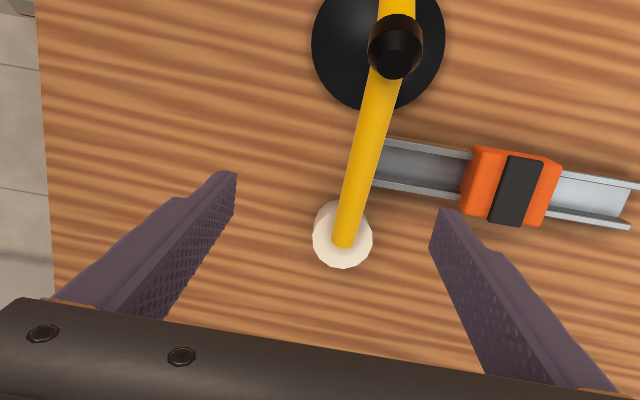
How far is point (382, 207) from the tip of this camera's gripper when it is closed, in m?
0.216

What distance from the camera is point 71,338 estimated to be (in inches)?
2.70

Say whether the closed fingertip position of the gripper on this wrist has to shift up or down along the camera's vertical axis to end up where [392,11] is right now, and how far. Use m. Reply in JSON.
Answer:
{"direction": "up", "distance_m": 0.118}

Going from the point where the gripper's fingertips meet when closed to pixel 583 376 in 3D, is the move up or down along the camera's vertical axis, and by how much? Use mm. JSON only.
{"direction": "down", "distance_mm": 37}

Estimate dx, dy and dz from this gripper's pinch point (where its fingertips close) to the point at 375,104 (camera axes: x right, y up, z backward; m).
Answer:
(0.029, 0.068, -0.052)

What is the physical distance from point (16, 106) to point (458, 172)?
4.489ft

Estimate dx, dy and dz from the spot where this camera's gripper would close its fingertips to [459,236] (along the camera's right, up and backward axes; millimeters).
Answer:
(53, -10, 36)

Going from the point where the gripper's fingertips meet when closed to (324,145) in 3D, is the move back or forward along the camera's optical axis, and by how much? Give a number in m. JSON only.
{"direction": "forward", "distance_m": 0.189}

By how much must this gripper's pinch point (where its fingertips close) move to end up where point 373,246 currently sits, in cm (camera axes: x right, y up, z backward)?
(5.0, -4.4, -22.3)

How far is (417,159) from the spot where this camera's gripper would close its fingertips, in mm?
202

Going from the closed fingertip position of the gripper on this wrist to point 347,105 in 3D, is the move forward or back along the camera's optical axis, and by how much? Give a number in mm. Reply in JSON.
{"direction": "forward", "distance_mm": 166}

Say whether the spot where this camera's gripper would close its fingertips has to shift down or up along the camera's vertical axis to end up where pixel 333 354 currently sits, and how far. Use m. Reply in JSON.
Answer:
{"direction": "down", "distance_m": 0.023}

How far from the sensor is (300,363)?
7.2 centimetres

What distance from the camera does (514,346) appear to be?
0.113 metres

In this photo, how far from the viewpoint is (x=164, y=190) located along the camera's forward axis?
42.1 centimetres

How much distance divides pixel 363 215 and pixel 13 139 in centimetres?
134.3

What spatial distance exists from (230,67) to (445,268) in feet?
0.945

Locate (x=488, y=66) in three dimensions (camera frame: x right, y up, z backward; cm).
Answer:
(15.4, 12.2, -36.4)

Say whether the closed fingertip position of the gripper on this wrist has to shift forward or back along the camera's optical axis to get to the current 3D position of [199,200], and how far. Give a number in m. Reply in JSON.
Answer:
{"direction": "back", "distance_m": 0.048}

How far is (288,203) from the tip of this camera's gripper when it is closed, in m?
0.215
